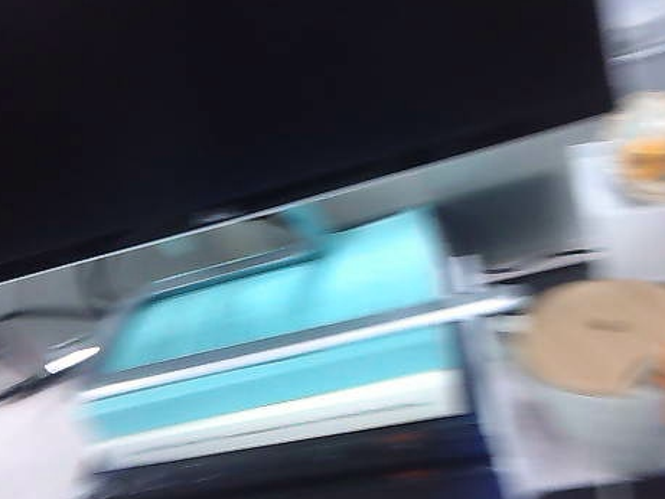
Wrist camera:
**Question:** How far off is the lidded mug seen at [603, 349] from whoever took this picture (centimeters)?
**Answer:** 36.4 centimeters

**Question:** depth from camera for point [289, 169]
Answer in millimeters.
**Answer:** 421 millimeters

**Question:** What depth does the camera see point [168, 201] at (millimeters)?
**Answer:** 435 millimeters

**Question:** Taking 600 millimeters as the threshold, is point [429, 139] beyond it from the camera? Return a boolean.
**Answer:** false

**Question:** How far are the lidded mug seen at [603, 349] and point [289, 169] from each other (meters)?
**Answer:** 0.216 meters

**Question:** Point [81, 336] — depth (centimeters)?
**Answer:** 70.1 centimeters

